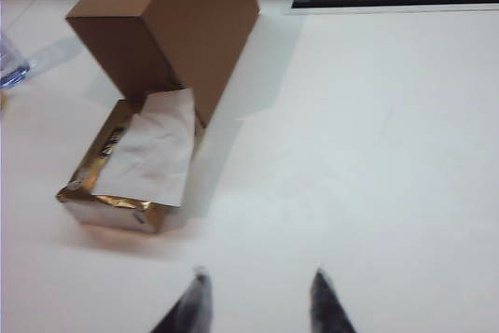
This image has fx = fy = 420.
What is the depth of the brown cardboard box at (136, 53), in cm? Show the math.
Actual span ≈ 19.0 cm
Opposite edges: (71, 24), (221, 92)
Span in pixels = √((221 − 71)² + (92 − 24)²) = 165 px
Distance from the camera = focal length × actual span ÷ span in pixels = 420 × 19.0 ÷ 165 = 48.4 cm
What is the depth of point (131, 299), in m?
0.407
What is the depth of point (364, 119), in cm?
50.6
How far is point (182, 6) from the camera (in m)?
0.467
